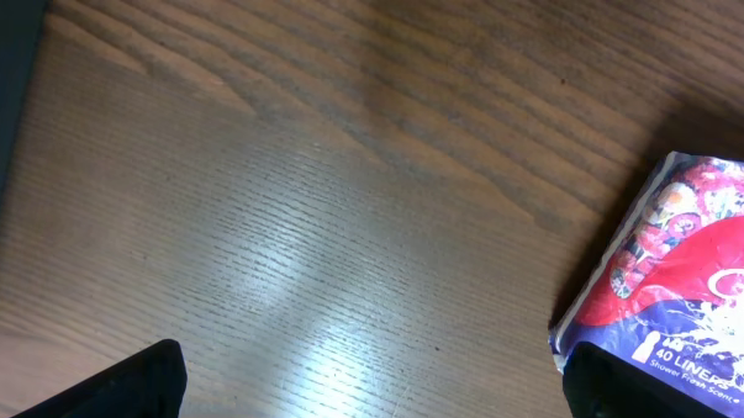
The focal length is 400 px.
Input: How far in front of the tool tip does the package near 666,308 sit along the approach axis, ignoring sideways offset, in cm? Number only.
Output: 6.8
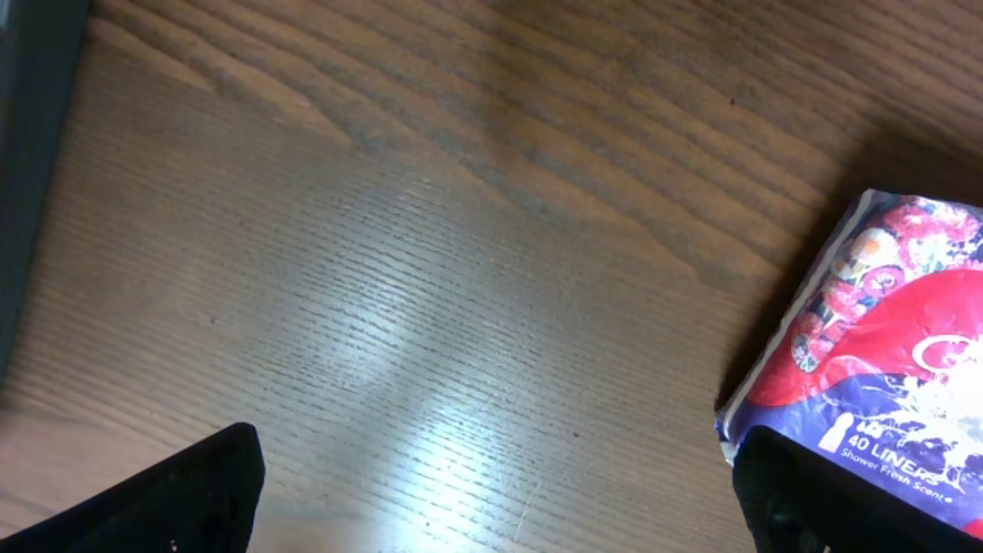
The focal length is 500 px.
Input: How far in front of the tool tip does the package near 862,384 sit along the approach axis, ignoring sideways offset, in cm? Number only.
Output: 6.9
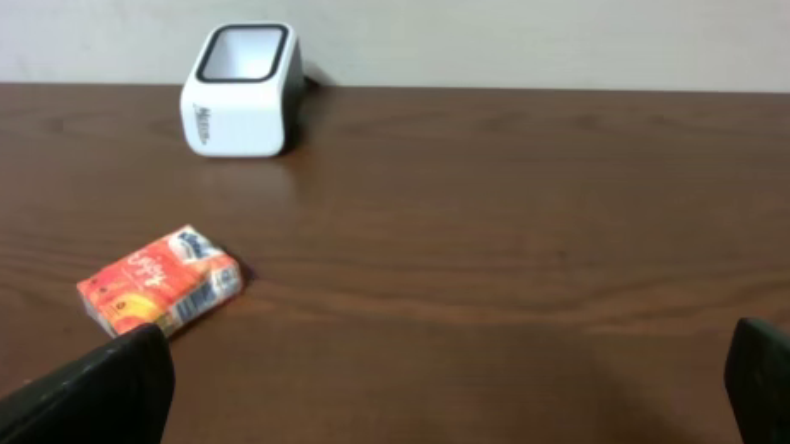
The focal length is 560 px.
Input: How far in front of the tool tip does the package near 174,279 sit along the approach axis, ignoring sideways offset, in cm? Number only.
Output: 18.9
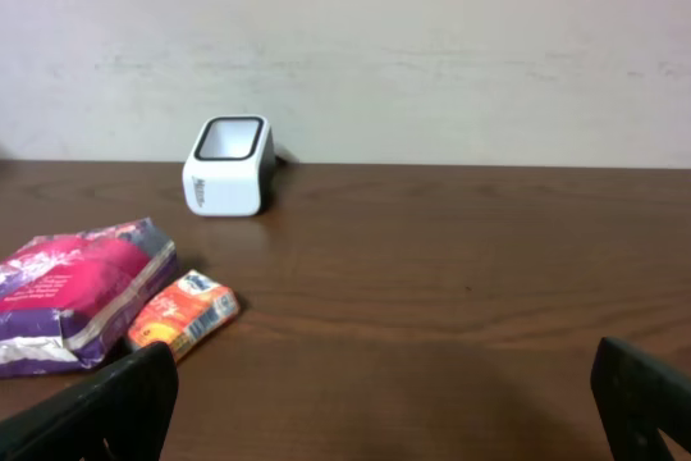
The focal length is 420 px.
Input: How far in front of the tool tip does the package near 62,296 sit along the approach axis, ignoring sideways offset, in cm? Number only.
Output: 14.6
